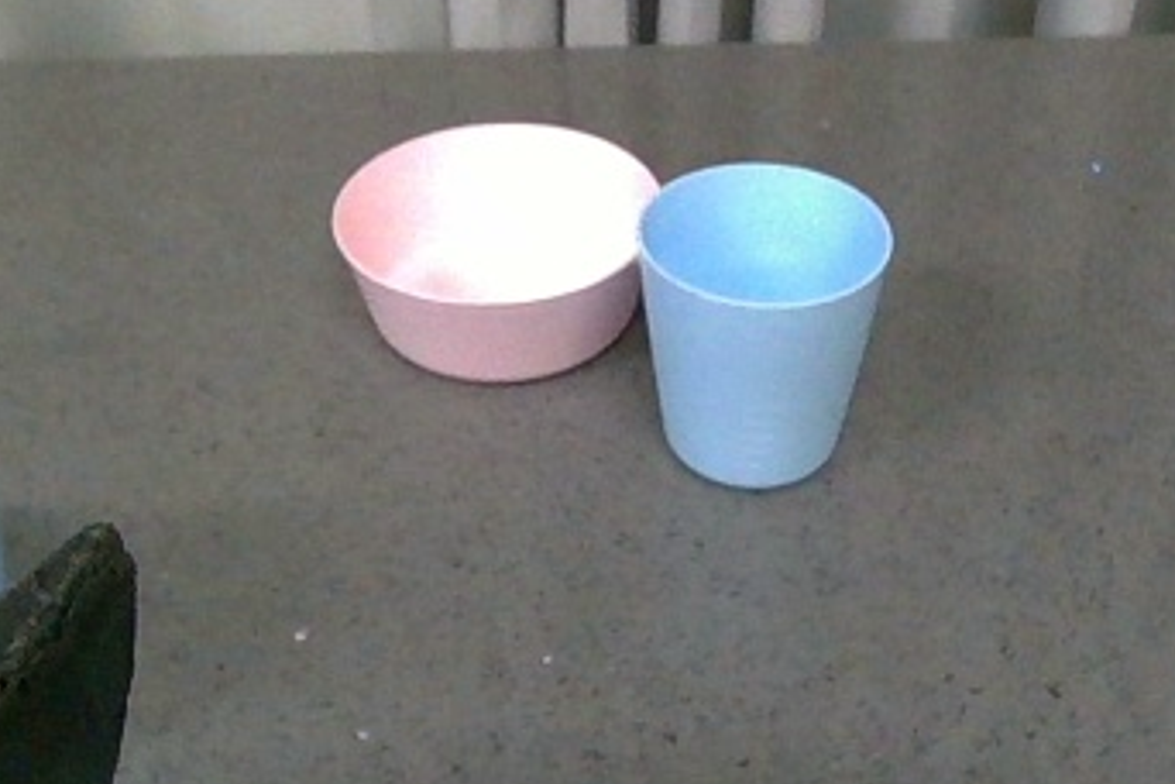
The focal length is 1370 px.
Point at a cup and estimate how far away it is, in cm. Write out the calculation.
Pixel: (767, 259)
Endpoints: (766, 163), (766, 486)
Apparent size = 486 − 163 = 323 px
Physical size ≈ 10.4 cm
Distance = focal length × physical size / apparent size = 1370 × 10.4 / 323 = 44.1 cm
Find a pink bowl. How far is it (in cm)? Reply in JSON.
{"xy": [486, 235], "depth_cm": 55.1}
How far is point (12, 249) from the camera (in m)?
0.568
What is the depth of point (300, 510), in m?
0.434
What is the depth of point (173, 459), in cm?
45.6
